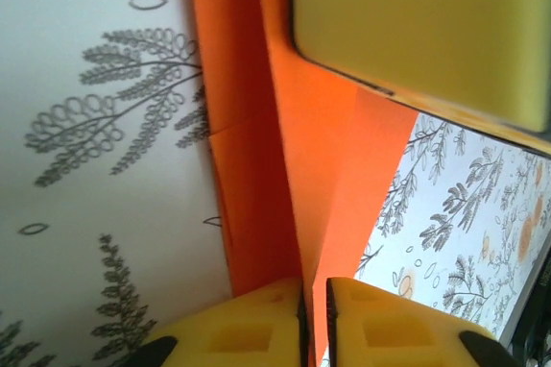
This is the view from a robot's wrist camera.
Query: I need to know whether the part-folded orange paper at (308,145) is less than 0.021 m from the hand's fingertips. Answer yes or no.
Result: No
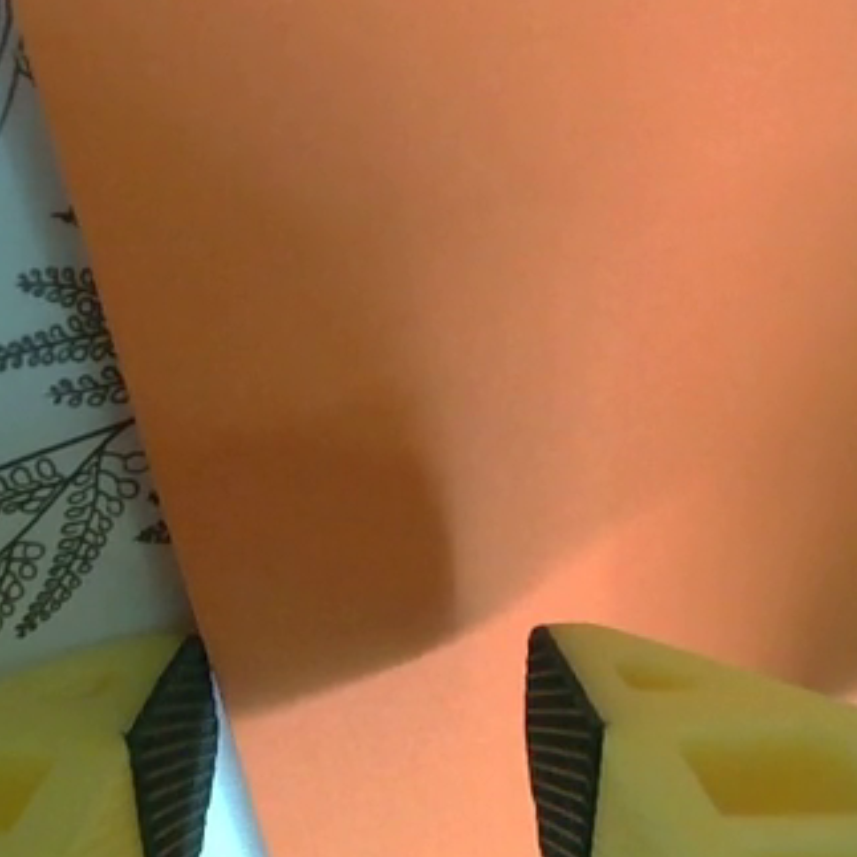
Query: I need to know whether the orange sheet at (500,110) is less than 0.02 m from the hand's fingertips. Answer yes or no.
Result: No
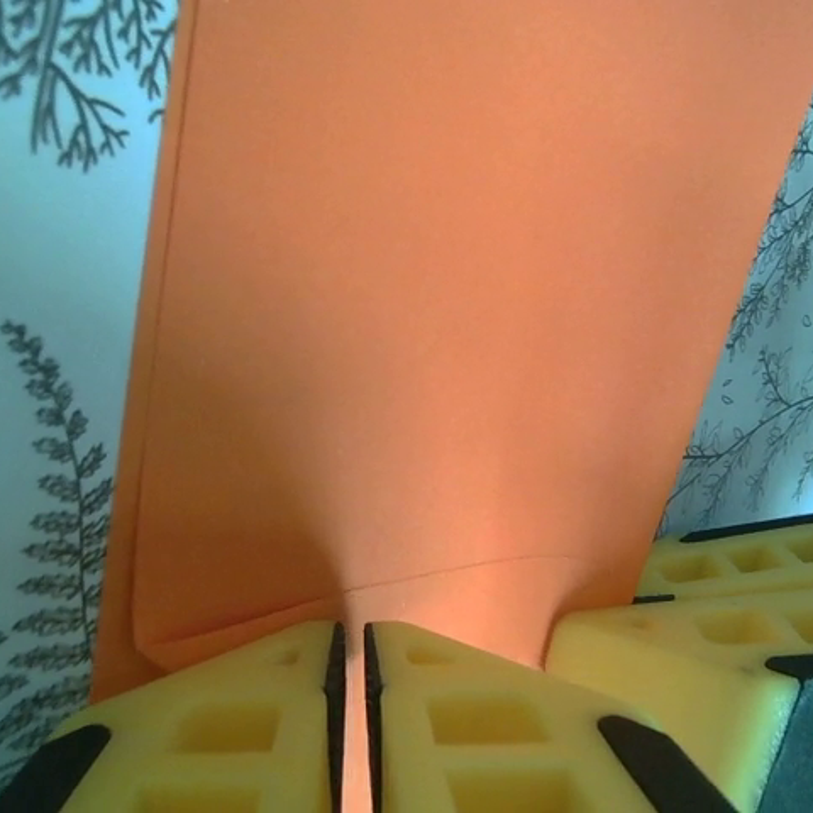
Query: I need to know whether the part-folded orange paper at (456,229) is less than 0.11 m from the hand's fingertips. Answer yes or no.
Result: Yes
